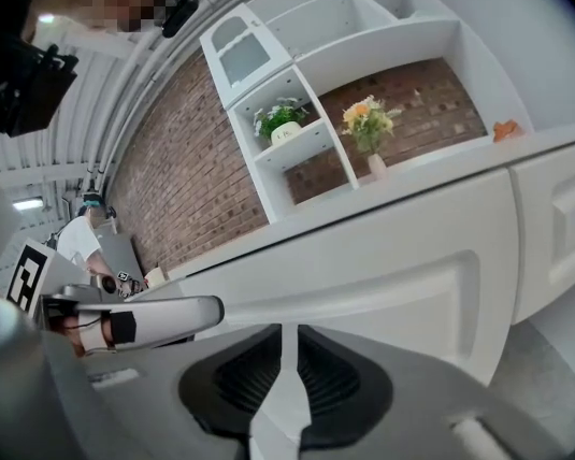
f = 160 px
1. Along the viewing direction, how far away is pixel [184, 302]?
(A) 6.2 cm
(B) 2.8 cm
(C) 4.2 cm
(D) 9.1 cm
(D) 9.1 cm
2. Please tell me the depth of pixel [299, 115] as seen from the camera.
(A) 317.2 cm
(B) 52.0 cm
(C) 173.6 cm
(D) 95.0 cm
(B) 52.0 cm
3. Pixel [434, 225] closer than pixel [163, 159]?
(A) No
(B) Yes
(B) Yes
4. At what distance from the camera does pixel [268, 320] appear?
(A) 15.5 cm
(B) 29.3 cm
(A) 15.5 cm
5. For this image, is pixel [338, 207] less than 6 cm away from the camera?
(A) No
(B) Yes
(A) No
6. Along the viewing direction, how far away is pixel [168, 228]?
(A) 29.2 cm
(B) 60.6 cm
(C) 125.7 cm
(C) 125.7 cm
